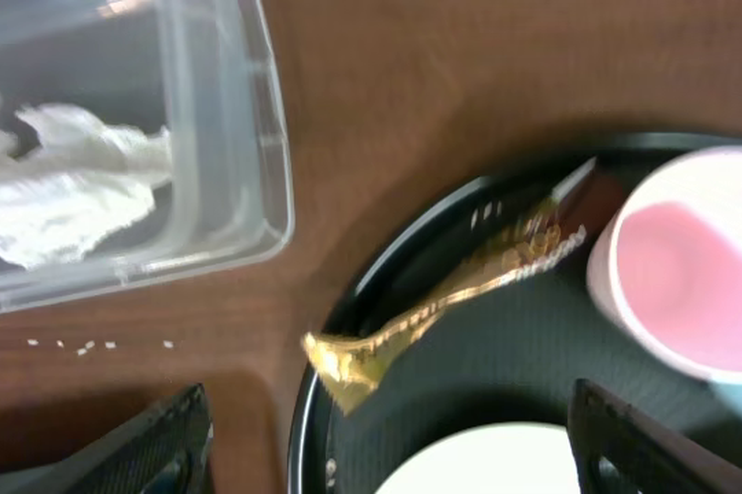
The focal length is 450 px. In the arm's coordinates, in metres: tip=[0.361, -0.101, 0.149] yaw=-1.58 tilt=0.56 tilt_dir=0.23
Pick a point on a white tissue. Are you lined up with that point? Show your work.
White tissue: pixel (51, 199)
Where the gripper would land: (431, 333)
Gap right in the picture ≈ -0.204 m
Gap up in the picture ≈ 0.070 m
Picture right, in the arm's axes = (cos(yaw), sin(yaw)) = (cos(-1.58), sin(-1.58)) = (-0.009, -1.000)
Picture up, in the arm's axes = (-sin(yaw), cos(yaw)) = (1.000, -0.009)
Move = gap right × picture right + gap up × picture up = -0.204 × (-0.009, -1.000) + 0.070 × (1.000, -0.009) = (0.072, 0.203) m
Target = tip + move = (0.361, -0.101) + (0.072, 0.203) = (0.433, 0.102) m
Length of the move = √(0.072² + 0.203²) = 0.215 m
Lined up (within 0.02 m)? 0.215 ≥ 0.02, so no
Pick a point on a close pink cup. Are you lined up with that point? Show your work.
Close pink cup: pixel (711, 265)
Where the gripper would land: (431, 333)
Gap right in the picture ≈ 0.134 m
Gap up in the picture ≈ 0.037 m
Picture right, in the arm's axes = (cos(yaw), sin(yaw)) = (cos(-1.58), sin(-1.58)) = (-0.009, -1.000)
Picture up, in the arm's axes = (-sin(yaw), cos(yaw)) = (1.000, -0.009)
Move = gap right × picture right + gap up × picture up = 0.134 × (-0.009, -1.000) + 0.037 × (1.000, -0.009) = (0.036, -0.134) m
Target = tip + move = (0.361, -0.101) + (0.036, -0.134) = (0.397, -0.235) m
Length of the move = √(0.036² + (-0.134)²) = 0.139 m
Lined up (within 0.02 m)? 0.139 ≥ 0.02, so no
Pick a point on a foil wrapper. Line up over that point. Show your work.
Foil wrapper: pixel (570, 214)
Where the gripper would land: (431, 333)
Gap right in the picture ≈ 0.067 m
Gap up in the picture ≈ 0.060 m
Picture right, in the arm's axes = (cos(yaw), sin(yaw)) = (cos(-1.58), sin(-1.58)) = (-0.009, -1.000)
Picture up, in the arm's axes = (-sin(yaw), cos(yaw)) = (1.000, -0.009)
Move = gap right × picture right + gap up × picture up = 0.067 × (-0.009, -1.000) + 0.060 × (1.000, -0.009) = (0.059, -0.068) m
Target = tip + move = (0.361, -0.101) + (0.059, -0.068) = (0.420, -0.169) m
Length of the move = √(0.059² + (-0.068)²) = 0.090 m
Lined up to begin with (within 0.02 m)? 0.090 ≥ 0.02, so no
